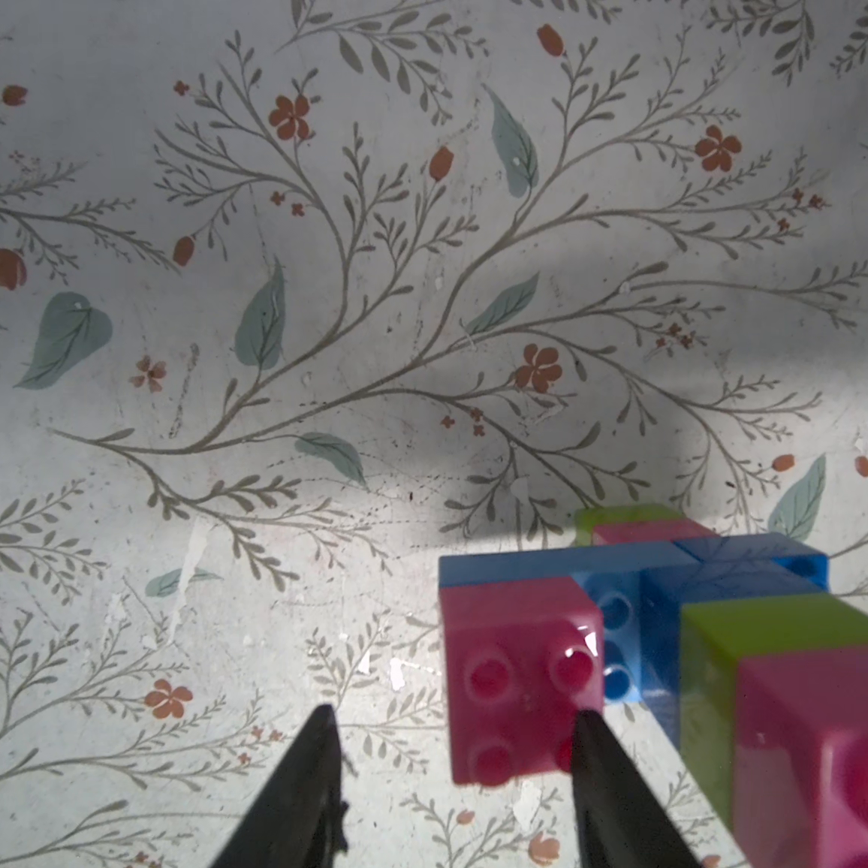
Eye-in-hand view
distance from camera to the pink lego brick near 519,630	3.8 inches
the pink lego brick near 519,630 aperture needed	1.2 inches
